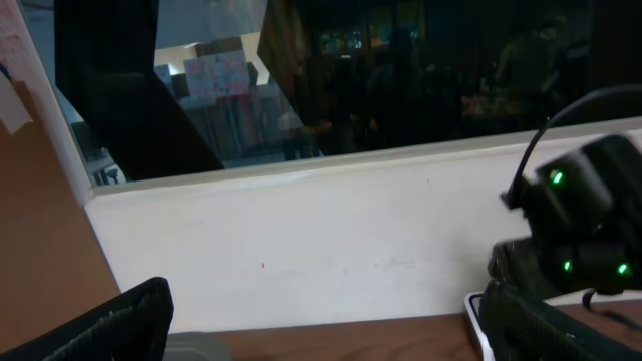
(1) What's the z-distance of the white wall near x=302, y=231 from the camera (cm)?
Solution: 66.2 centimeters
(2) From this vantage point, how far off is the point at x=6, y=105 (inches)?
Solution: 21.3 inches
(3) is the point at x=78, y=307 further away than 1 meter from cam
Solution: no
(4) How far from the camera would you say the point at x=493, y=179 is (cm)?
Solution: 60.5 centimeters
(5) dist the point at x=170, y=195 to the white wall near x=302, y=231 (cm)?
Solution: 27.6 centimeters
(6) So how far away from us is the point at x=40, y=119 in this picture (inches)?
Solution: 23.4 inches
